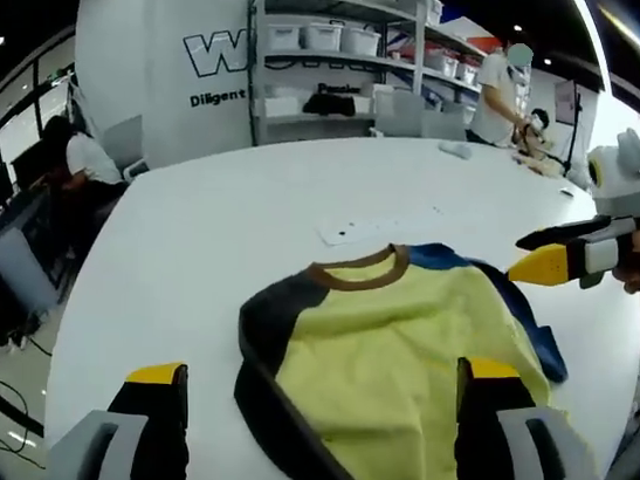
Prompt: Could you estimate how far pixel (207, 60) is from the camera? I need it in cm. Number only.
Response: 165.8

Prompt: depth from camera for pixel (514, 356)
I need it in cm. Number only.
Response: 18.0

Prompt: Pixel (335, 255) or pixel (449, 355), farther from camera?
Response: pixel (335, 255)

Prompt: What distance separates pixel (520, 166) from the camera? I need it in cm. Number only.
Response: 93.8

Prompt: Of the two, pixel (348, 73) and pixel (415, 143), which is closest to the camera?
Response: pixel (415, 143)

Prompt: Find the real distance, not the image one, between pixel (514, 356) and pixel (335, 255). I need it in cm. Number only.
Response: 26.8

